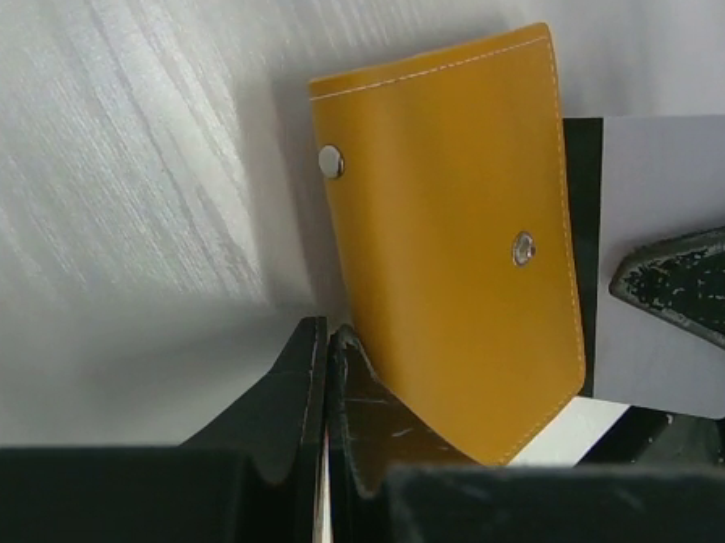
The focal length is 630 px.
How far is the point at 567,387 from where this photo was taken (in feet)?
0.58

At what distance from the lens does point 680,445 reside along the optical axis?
26.5 centimetres

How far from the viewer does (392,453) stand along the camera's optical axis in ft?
0.25

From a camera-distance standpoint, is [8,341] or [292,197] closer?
[8,341]

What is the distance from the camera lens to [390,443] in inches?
3.15

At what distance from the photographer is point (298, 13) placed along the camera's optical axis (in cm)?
13.5

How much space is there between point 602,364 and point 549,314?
31 millimetres

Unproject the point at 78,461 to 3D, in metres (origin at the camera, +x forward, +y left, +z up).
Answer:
(0.033, 0.015, -0.010)

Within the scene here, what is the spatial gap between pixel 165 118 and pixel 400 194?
4.9 cm

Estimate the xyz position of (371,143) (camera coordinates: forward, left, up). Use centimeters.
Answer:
(12.4, -0.2, 2.5)

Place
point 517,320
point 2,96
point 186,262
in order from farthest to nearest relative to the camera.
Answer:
point 517,320, point 186,262, point 2,96

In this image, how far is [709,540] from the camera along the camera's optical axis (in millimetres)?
32

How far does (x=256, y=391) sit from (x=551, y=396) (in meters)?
0.10

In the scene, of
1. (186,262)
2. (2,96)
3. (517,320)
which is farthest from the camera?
(517,320)

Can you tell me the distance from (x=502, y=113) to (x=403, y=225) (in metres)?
0.04

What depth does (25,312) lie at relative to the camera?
114 mm

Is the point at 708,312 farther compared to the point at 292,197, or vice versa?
the point at 708,312

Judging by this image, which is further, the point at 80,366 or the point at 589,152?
the point at 589,152

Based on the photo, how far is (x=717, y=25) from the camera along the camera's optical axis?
0.23 m

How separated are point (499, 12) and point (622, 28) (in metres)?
0.05

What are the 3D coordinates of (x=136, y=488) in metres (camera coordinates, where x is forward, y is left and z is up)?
(0.032, 0.012, -0.011)

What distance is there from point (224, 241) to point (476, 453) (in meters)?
0.08

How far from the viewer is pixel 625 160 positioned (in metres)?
0.17
